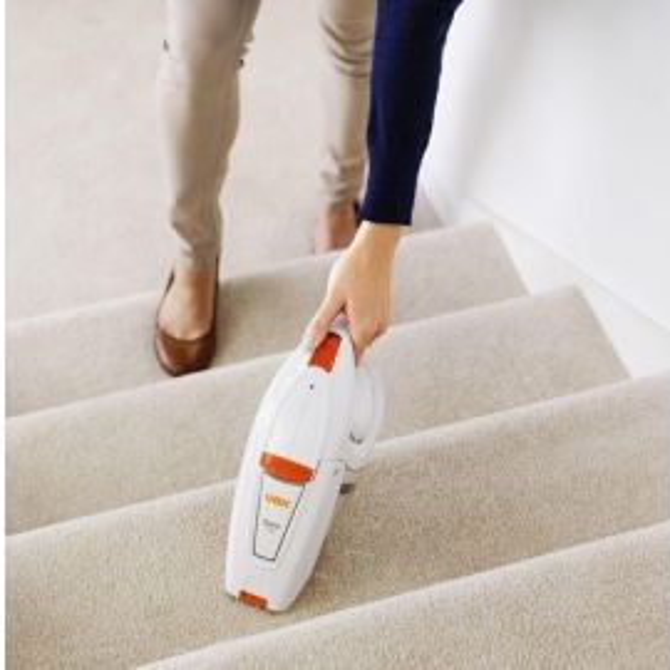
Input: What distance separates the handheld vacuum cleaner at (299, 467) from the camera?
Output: It's about 303 centimeters away.
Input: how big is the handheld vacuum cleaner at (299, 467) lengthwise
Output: I'd guess 36 centimeters.
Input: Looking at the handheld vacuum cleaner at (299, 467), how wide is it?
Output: My estimate is 13 centimeters.
